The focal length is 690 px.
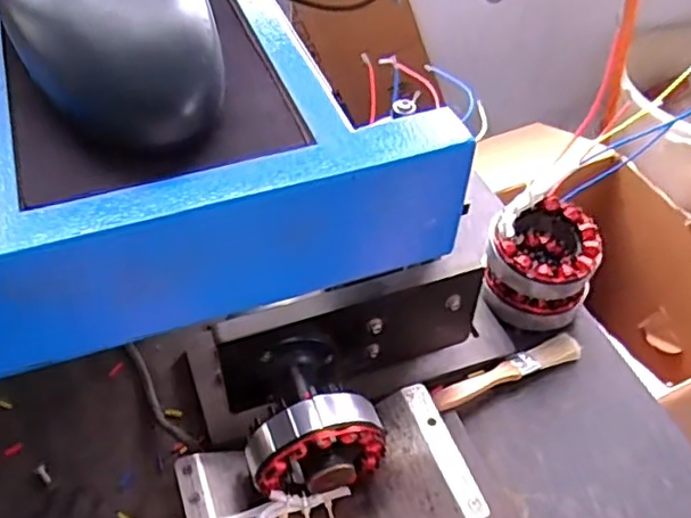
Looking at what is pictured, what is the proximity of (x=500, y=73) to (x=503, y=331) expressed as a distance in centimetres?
99.0

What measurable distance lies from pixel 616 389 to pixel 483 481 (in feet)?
0.480

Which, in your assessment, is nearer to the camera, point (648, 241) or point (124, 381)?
point (124, 381)

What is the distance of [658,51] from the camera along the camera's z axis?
146.4 centimetres

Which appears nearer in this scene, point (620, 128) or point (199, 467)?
point (199, 467)

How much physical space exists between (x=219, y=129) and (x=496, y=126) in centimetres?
135.1

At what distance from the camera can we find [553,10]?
138.8 centimetres

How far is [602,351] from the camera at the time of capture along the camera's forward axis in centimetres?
59.3

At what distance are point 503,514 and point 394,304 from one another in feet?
0.543

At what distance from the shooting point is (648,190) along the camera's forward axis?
3.778 ft

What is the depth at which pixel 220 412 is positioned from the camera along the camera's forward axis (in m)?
0.522

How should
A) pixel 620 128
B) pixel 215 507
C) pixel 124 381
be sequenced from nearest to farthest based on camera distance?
pixel 215 507
pixel 124 381
pixel 620 128

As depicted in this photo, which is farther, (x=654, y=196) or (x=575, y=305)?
(x=654, y=196)

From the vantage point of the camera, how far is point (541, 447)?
1.756 feet

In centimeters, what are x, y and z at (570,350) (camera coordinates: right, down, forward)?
(18.6, 7.5, 58.7)

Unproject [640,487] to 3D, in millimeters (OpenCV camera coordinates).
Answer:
(212, 165, 516)

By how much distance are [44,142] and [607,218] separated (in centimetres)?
118.5

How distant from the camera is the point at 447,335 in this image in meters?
0.531

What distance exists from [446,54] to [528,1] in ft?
0.594

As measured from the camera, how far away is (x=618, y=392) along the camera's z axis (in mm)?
571

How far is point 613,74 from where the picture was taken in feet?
4.591

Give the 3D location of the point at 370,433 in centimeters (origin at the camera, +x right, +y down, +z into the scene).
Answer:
(1.5, 10.8, 43.0)

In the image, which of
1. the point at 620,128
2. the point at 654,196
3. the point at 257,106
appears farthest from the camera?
the point at 620,128
